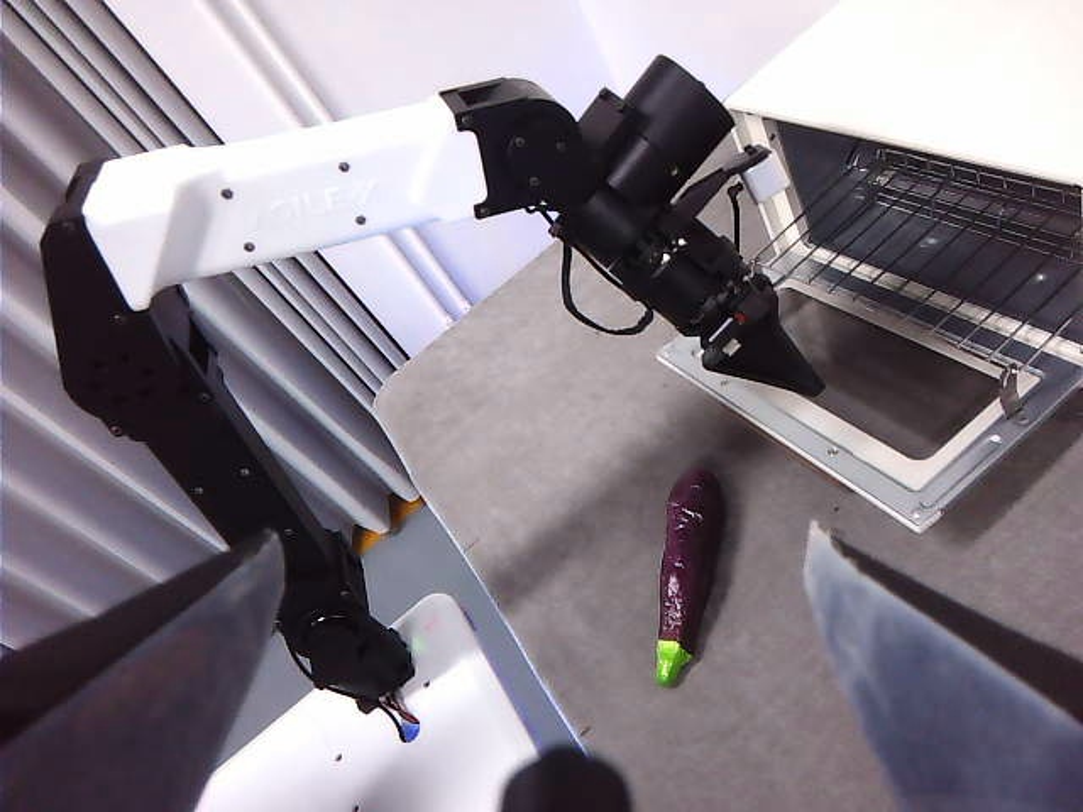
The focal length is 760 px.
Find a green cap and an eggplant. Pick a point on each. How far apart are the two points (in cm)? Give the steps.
Green cap: pixel (674, 658), depth ≈ 53.5 cm
Eggplant: pixel (694, 508), depth ≈ 58.3 cm
Gap across the image ≈ 10.2 cm
Depth gap = 58.3 − 53.5 = 4.8 cm
Straight-line distance = √(gap across the image² + depth gap²) = √(10.2² + 4.8²) = 11.3 cm
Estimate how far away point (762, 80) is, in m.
0.608
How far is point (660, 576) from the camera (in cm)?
57.2
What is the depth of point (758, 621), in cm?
54.3
